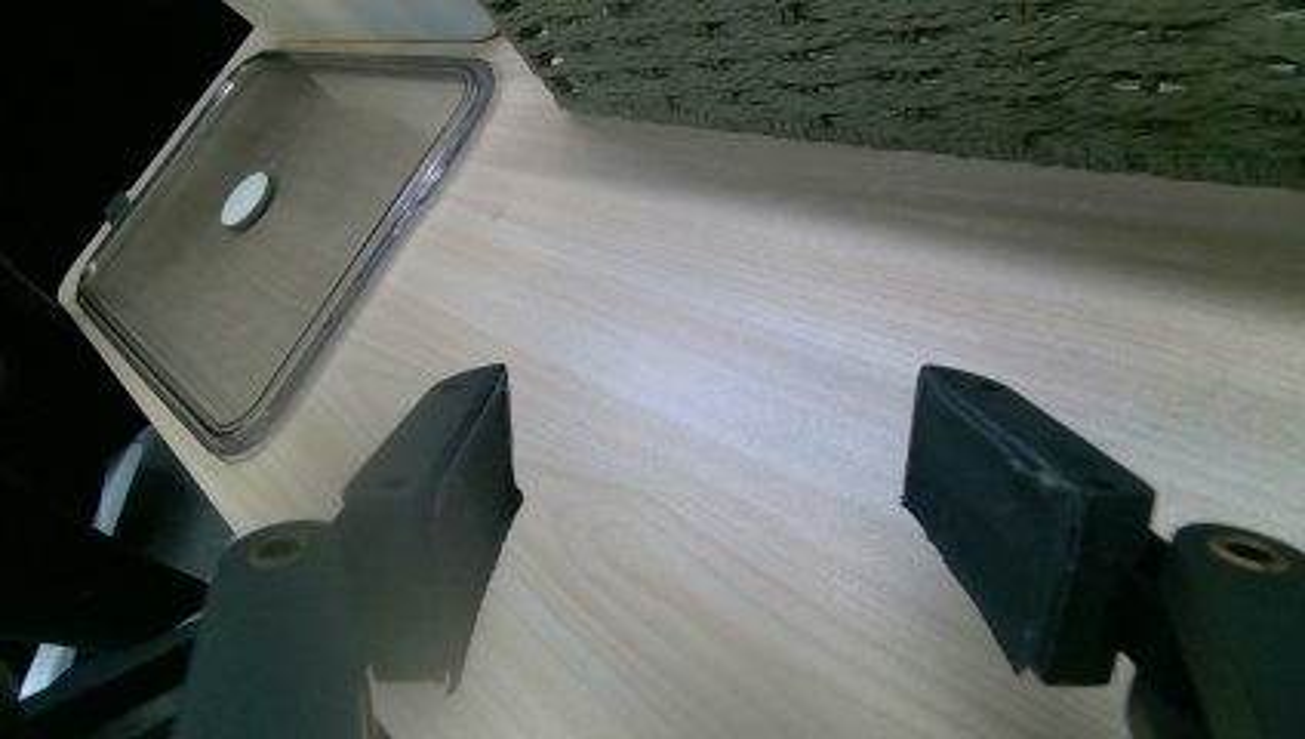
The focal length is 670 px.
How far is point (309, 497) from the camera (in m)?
0.23
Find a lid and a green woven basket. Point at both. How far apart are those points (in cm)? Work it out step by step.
Lid: pixel (238, 257), depth ≈ 34.4 cm
Green woven basket: pixel (1115, 84), depth ≈ 12.7 cm
Gap across the image ≈ 30.3 cm
Depth gap = 34.4 − 12.7 = 21.7 cm
Distance = √(gap across the image² + depth gap²) = √(30.3² + 21.7²) = 37.3 cm
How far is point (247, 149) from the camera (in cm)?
40.2
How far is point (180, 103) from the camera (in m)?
1.11
